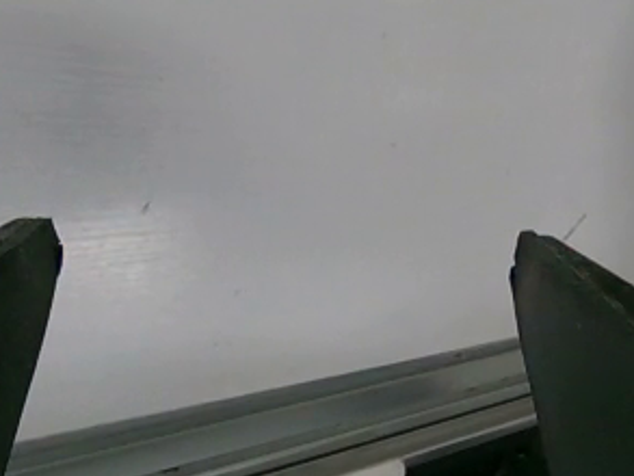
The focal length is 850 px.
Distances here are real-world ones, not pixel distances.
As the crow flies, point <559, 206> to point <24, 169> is 36 centimetres.
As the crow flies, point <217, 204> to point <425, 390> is 24 centimetres.
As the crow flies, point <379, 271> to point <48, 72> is 23 centimetres.
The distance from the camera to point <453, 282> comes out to 53 centimetres.
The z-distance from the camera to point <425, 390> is 58 centimetres.
